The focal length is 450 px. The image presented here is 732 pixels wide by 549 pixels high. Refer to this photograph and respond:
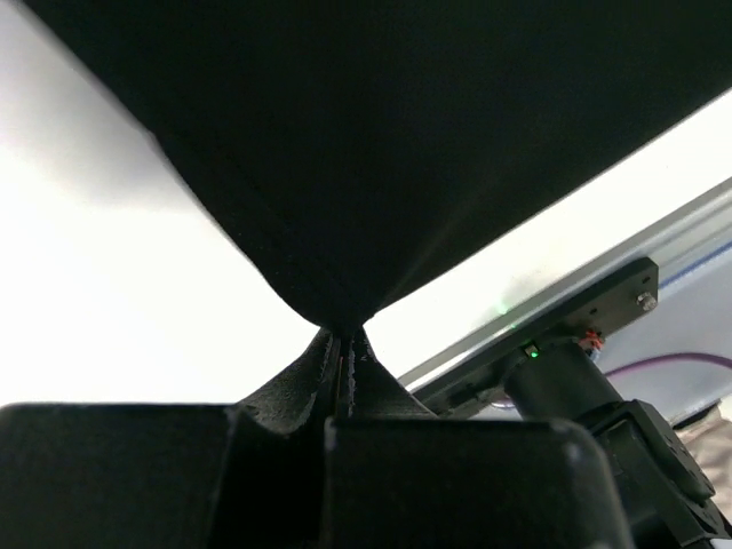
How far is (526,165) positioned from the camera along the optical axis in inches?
8.15

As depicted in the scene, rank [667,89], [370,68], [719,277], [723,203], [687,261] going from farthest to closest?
[719,277]
[687,261]
[723,203]
[667,89]
[370,68]

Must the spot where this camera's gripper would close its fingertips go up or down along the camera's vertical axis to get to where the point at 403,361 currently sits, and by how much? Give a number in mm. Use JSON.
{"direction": "down", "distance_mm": 38}

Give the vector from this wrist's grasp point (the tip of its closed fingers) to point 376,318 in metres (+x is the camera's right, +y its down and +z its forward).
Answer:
(0.013, 0.005, 0.102)

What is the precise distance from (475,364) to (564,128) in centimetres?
17.8

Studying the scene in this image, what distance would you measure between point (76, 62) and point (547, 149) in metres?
0.183

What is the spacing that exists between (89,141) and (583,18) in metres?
0.178

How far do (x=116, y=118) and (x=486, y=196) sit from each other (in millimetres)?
155

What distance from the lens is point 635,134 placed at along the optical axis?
0.216 meters

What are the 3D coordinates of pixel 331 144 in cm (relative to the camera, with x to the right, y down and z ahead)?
(-1.2, -4.9, 16.6)

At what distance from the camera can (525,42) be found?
0.164 meters

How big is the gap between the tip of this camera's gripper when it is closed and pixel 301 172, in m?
0.064

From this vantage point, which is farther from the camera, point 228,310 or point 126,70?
point 228,310

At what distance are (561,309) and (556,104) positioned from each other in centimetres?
16.2

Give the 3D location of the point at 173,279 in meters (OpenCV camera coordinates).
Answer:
(-0.080, 0.001, 0.186)

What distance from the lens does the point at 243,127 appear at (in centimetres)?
15.1

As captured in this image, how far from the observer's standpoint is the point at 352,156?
0.566 ft

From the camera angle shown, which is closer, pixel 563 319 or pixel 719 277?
pixel 563 319

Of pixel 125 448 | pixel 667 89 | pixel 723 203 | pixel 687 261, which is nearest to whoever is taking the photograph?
pixel 125 448

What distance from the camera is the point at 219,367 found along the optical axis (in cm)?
23.7

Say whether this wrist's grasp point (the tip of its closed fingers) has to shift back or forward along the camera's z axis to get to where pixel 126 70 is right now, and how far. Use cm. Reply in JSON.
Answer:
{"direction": "back", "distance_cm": 2.1}

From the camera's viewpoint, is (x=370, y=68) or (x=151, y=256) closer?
(x=370, y=68)

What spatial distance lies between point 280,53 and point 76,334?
14.5 centimetres

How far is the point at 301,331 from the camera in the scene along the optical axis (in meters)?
0.238

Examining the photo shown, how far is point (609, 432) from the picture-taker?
10.16 inches

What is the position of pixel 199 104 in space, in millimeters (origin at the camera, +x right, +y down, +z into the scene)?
(-52, -55, 142)

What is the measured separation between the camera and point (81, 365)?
0.666 feet
